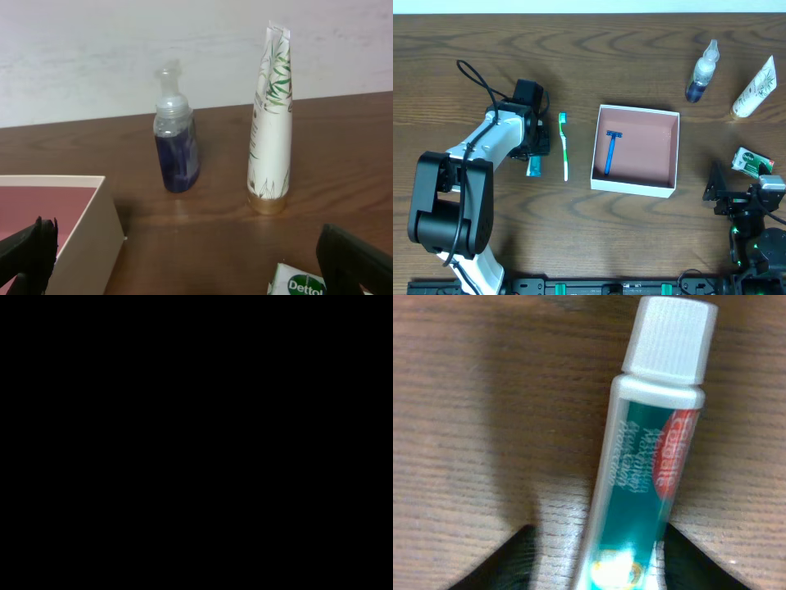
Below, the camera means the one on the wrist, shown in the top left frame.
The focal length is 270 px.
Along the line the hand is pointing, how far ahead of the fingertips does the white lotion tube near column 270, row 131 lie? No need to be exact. 7 inches.
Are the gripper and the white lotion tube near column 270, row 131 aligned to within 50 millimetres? No.
